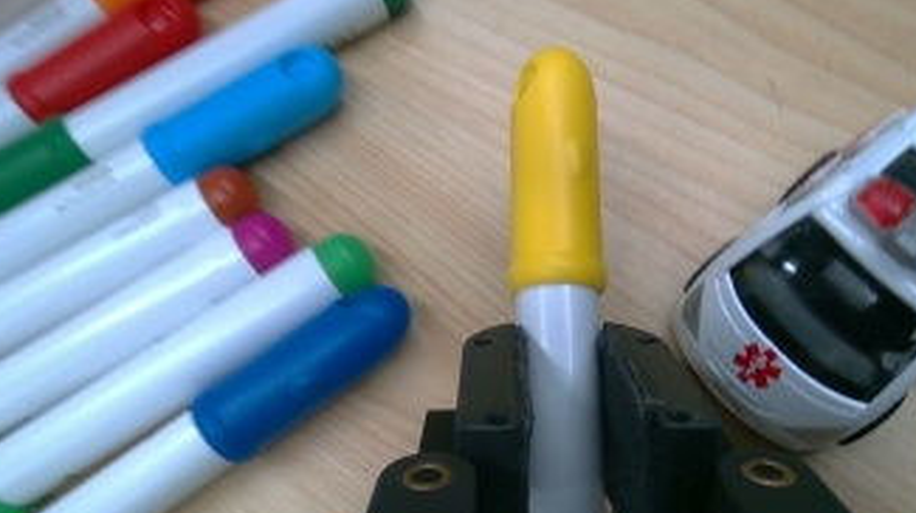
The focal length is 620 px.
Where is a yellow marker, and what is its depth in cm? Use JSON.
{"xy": [556, 173], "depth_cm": 10.1}
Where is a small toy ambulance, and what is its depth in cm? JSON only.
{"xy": [883, 274], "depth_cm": 9.4}
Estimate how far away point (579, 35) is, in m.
0.153
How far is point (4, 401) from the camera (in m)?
0.128
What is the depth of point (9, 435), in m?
0.126
